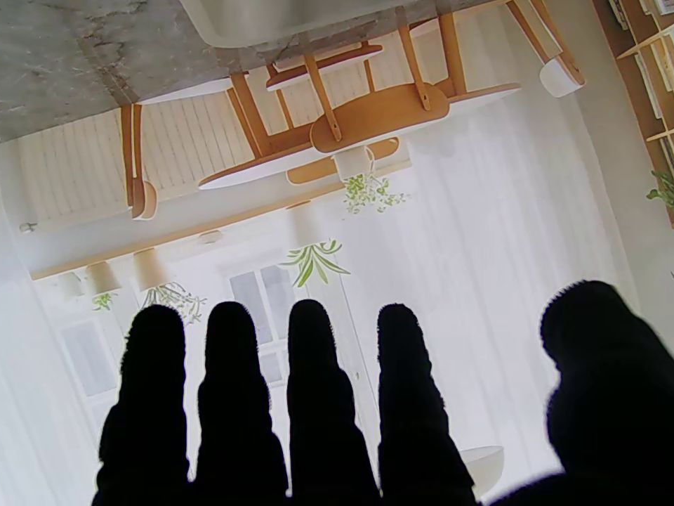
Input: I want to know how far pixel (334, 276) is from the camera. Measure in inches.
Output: Approximately 19.0 in
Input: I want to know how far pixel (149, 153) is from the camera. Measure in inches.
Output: Approximately 18.8 in
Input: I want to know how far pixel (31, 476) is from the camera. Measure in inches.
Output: Approximately 18.6 in
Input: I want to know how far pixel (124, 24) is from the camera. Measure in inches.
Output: Approximately 11.4 in
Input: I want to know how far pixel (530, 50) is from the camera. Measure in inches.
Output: Approximately 19.1 in
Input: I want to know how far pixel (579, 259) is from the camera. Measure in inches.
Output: Approximately 18.5 in
